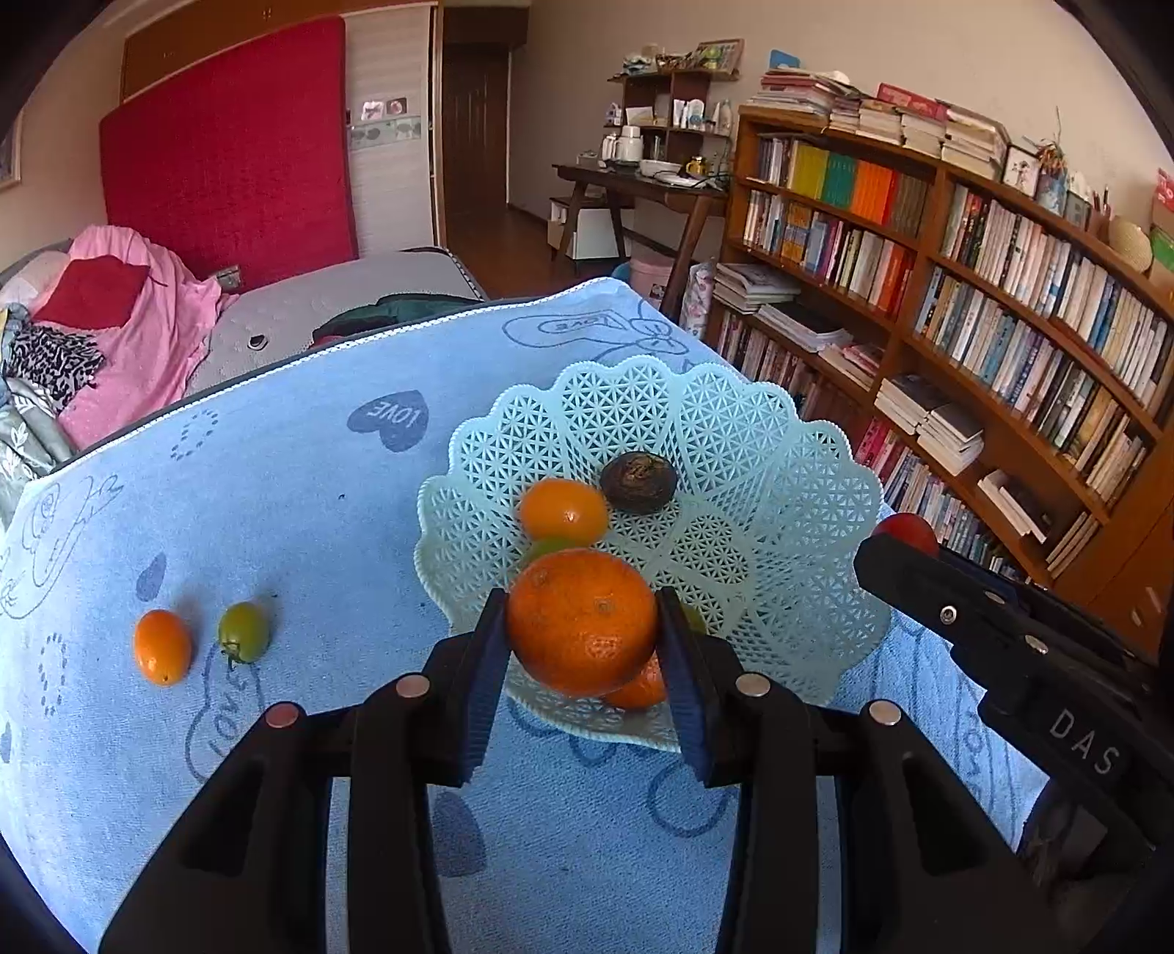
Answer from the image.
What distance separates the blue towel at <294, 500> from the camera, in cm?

24.7

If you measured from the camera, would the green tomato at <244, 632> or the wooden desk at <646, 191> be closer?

green tomato

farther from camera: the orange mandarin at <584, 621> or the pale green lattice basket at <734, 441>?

pale green lattice basket

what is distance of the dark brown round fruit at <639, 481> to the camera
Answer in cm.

23.5

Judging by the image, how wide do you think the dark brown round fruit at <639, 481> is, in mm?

42

